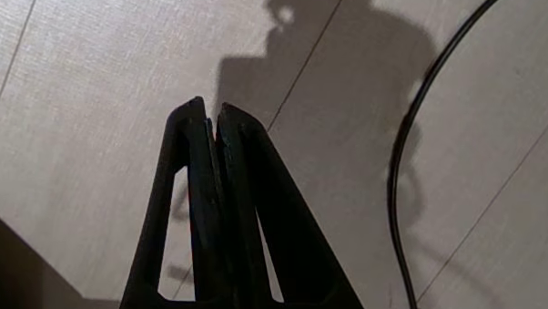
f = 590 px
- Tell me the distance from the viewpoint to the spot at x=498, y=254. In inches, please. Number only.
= 21.9
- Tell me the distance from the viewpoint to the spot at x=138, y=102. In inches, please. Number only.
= 17.3
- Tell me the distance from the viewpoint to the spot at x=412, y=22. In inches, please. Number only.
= 17.7
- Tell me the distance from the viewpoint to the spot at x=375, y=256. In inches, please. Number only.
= 21.0
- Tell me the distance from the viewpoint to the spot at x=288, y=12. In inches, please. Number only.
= 16.9
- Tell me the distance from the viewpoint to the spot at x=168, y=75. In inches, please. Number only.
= 17.1
